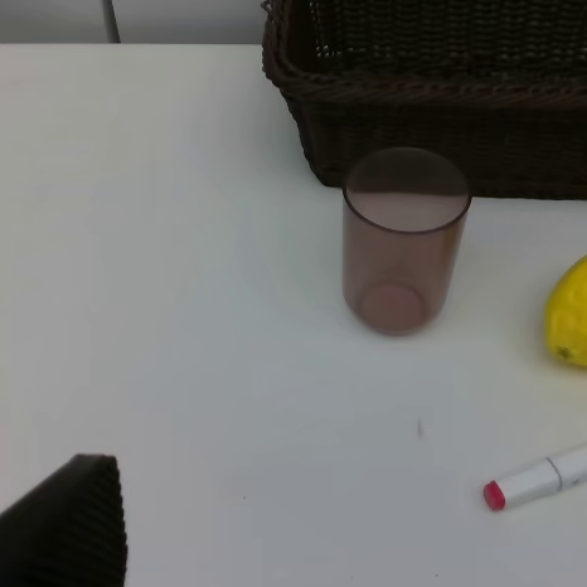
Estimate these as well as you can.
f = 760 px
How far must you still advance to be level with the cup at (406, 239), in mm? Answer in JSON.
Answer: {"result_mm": 257}
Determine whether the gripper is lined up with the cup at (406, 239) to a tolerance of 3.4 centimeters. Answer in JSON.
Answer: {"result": false}
